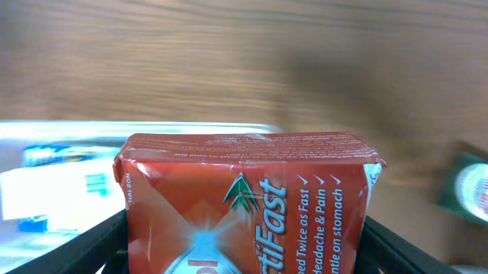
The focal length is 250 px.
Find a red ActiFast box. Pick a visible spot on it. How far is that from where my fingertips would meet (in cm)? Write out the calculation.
Where the fingertips would meet: pixel (241, 226), depth ≈ 9.5 cm
Red ActiFast box: pixel (246, 202), depth ≈ 6.9 cm
Forward = object depth - fingertip depth = 6.9 - 9.5 = -2.6 cm
Right of the fingertips ≈ 0.2 cm
Down from the fingertips ≈ -1.6 cm
Total distance = √(forward² + right² + down²) = √((-2.6)² + 0.2² + (-1.6)²) = 3.1 cm
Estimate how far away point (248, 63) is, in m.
0.320
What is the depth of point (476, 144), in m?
0.281
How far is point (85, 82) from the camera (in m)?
0.339
